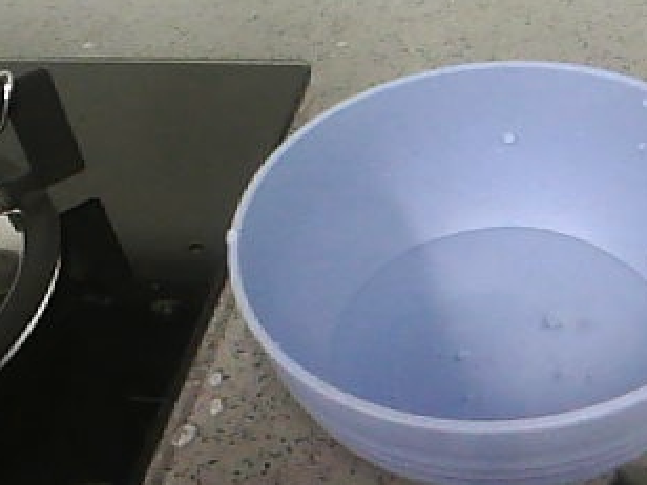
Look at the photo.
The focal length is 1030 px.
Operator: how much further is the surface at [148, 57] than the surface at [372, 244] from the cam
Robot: about 6.9 inches
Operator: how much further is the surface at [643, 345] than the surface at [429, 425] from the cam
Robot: about 2.8 inches
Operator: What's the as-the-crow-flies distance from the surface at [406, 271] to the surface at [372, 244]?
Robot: about 0.6 inches
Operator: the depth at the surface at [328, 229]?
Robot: about 12.8 inches
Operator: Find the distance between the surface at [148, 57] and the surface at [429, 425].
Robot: about 12.9 inches
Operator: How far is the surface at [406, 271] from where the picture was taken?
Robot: about 13.5 inches
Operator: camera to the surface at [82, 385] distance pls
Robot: about 13.9 inches
